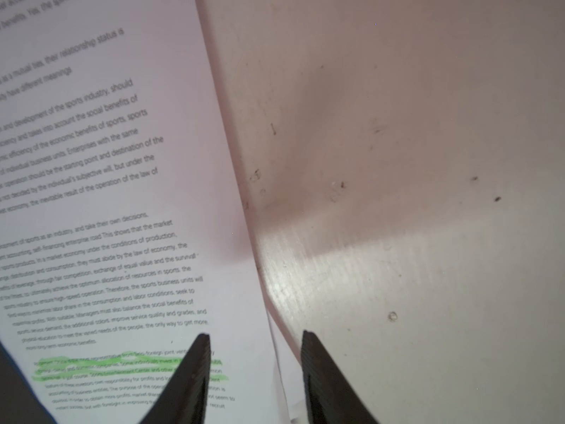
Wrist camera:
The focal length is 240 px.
[request] The spot at pixel (222, 179) — depth?
[reply] 4.4 in
[request] I'd like the distance from the camera to the spot at pixel (102, 368).
[reply] 5.7 in
[request] Could you estimate how far the spot at pixel (254, 201) is from the camera?
[reply] 4.5 in
